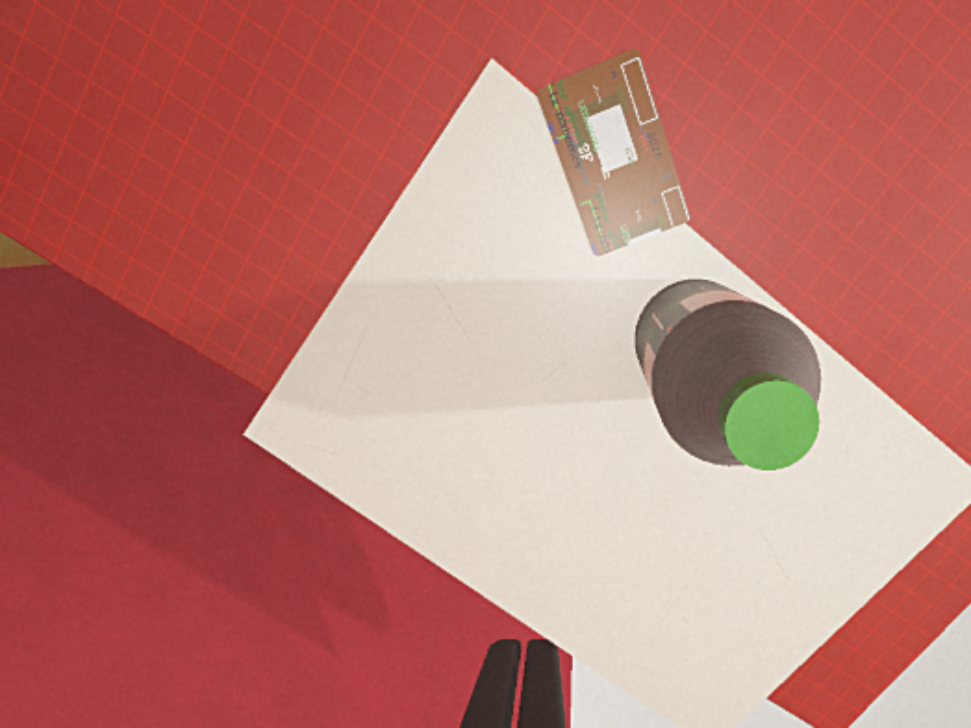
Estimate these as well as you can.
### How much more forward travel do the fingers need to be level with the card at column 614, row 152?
Approximately 27.4 centimetres

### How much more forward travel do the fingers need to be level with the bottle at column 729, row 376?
Approximately 12.8 centimetres

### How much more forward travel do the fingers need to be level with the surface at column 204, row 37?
Approximately 27.7 centimetres

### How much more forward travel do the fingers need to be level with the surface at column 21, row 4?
Approximately 27.7 centimetres

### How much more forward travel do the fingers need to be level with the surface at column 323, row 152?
Approximately 27.7 centimetres

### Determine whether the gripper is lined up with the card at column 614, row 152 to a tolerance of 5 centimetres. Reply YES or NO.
NO

